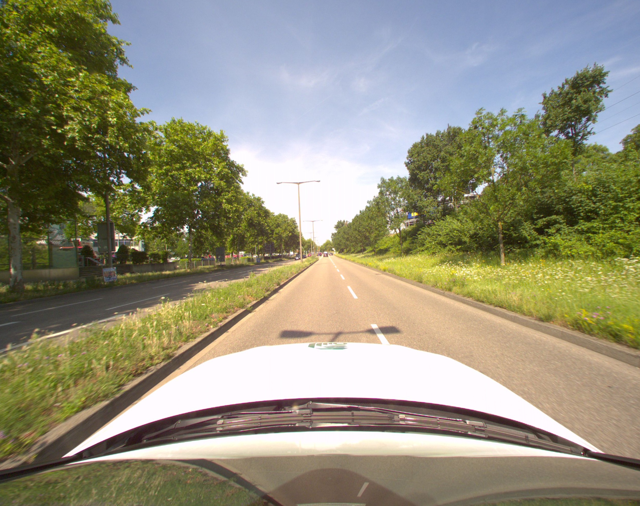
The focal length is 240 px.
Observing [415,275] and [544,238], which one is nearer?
[415,275]

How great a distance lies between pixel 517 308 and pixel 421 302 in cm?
227

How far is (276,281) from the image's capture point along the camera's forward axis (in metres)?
10.6

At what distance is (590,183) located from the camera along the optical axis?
41.1ft

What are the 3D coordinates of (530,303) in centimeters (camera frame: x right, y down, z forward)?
(432, 107, 503)

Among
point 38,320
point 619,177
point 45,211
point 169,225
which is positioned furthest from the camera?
point 169,225

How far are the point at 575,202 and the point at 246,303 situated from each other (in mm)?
15598

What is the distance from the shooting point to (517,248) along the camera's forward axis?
46.3ft

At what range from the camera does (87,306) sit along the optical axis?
831cm

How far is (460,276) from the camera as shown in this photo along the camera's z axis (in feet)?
28.7

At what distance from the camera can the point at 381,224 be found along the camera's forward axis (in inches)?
995

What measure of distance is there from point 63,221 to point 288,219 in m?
65.3

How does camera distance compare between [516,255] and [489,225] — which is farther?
[489,225]

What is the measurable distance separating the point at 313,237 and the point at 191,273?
137 feet

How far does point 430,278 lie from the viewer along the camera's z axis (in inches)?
401

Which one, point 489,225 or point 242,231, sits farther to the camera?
point 242,231

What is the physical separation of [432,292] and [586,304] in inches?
169

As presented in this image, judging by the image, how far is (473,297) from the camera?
6.71 m

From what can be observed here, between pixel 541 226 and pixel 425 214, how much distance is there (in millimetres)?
14300

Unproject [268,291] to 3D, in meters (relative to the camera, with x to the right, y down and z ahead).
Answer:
(-1.92, 1.35, 8.18)

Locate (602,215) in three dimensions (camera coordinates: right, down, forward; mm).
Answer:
(12687, -1616, 10920)

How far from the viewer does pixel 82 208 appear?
13784mm

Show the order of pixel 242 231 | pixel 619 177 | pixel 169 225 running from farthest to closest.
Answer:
pixel 242 231 → pixel 169 225 → pixel 619 177
